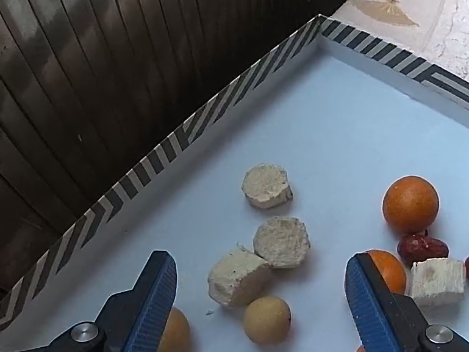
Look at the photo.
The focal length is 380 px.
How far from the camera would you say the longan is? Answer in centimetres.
It's 16.8cm away.
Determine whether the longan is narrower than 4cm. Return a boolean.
True
